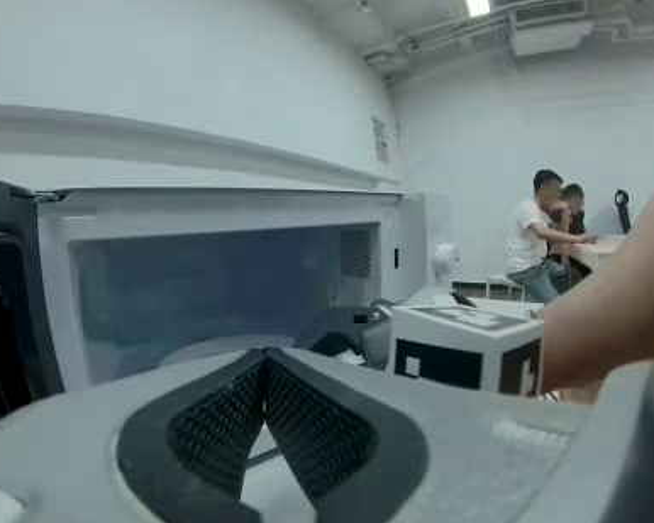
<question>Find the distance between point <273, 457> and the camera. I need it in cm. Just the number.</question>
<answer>22.7</answer>
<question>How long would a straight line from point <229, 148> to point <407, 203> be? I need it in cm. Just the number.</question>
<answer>144.0</answer>
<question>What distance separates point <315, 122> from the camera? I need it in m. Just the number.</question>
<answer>1.906</answer>
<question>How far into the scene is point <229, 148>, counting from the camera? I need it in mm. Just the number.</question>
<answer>1397</answer>
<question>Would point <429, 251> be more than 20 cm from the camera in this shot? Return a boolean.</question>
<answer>True</answer>
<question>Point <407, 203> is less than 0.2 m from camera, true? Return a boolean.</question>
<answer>False</answer>
